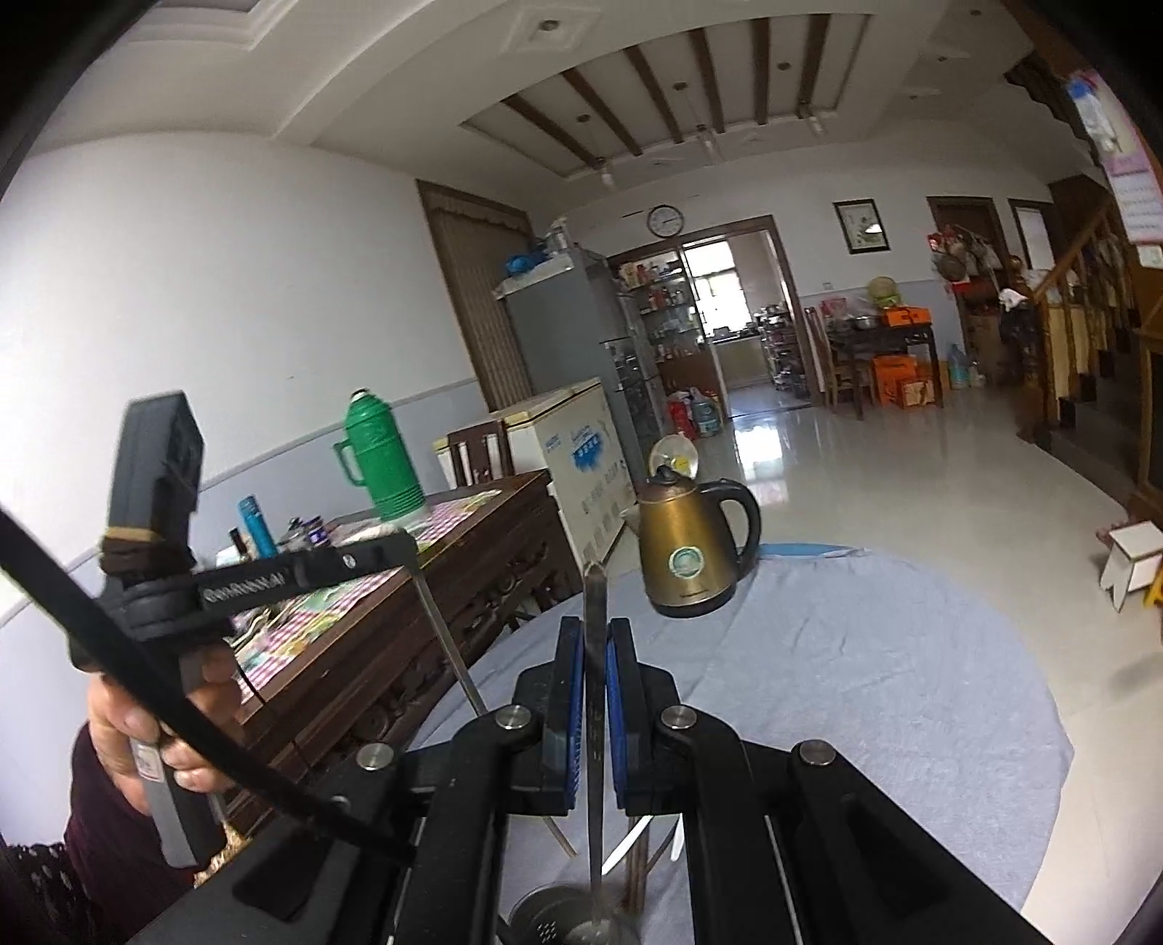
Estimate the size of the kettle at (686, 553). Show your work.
Actual size ~ 21.9 cm
Edge pixels: (673, 616), (702, 484)
Size in pixels = sqrt((702 - 673)**2 + (616 - 484)**2) = 135 px
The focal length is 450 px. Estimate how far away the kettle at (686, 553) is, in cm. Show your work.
Distance from the camera = focal length * actual size / size in pixels = 450 * 21.9 / 135 = 73.0 cm
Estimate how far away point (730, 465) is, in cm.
319.1
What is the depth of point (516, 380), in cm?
298.2
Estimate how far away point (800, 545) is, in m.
0.78
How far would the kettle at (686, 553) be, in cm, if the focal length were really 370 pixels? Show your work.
Distance from the camera = focal length * actual size / size in pixels = 370 * 21.9 / 135 = 60.0 cm
